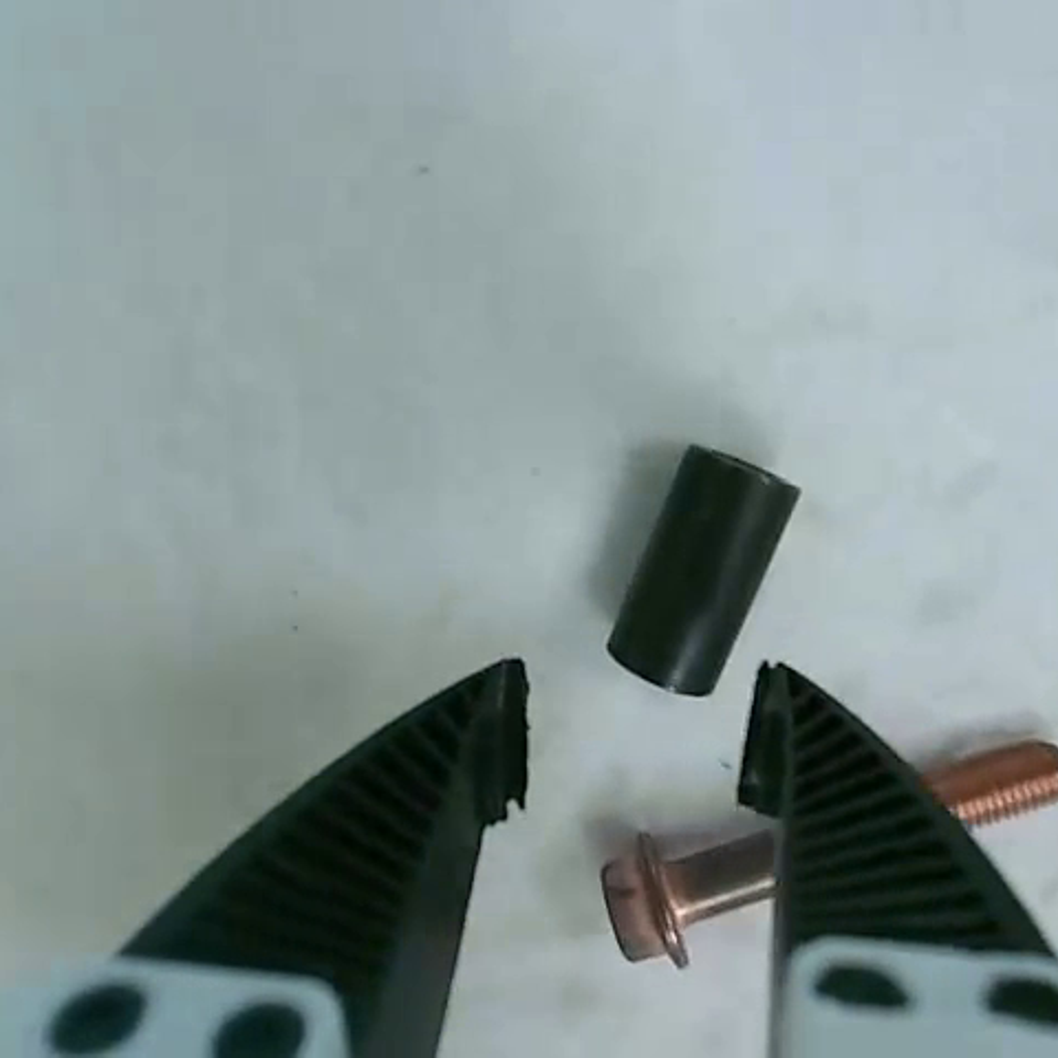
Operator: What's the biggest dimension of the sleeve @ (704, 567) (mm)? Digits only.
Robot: 36
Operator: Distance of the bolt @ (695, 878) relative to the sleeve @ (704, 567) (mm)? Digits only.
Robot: 50
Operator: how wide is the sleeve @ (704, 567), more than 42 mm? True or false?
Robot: False
